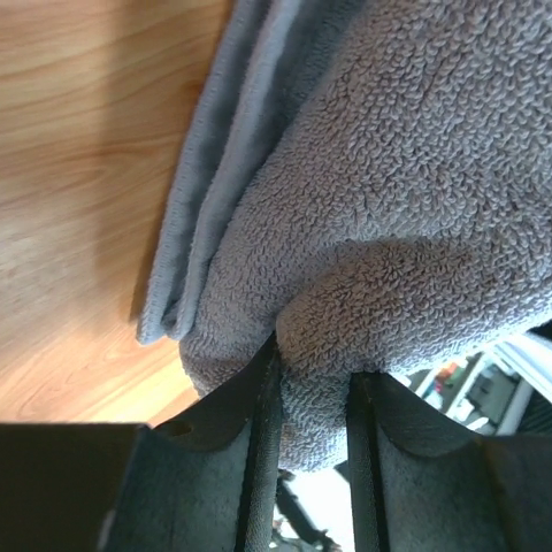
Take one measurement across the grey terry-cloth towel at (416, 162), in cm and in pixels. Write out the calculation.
True span: about 8.2 cm
Endpoints: (339, 39), (522, 329)
Span in the image = sqrt((522 - 339)^2 + (329 - 39)^2) = 343 px
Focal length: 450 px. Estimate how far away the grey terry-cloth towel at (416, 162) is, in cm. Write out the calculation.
Distance from the camera = focal length * true span / span in the image = 450 * 8.2 / 343 = 10.8 cm
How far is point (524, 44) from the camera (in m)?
0.087
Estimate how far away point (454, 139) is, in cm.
9.9
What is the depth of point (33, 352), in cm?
12.1
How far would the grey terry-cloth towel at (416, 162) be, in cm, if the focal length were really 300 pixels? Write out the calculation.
Distance from the camera = focal length * true span / span in the image = 300 * 8.2 / 343 = 7.2 cm
